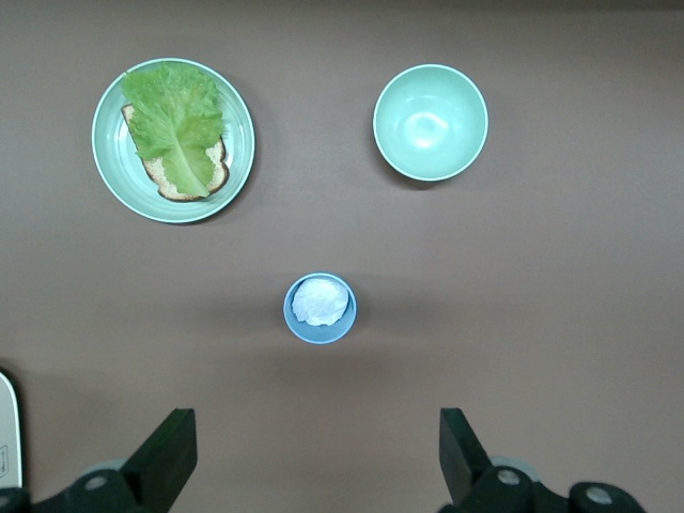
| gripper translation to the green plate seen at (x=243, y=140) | Left 0.12 metres, up 0.18 metres, forward 0.38 metres. |
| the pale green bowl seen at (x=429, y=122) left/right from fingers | Right 0.12 metres. |
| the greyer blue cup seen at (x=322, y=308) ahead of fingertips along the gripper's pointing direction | 0.34 metres. |
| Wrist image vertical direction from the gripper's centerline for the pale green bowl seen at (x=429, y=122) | Up. |
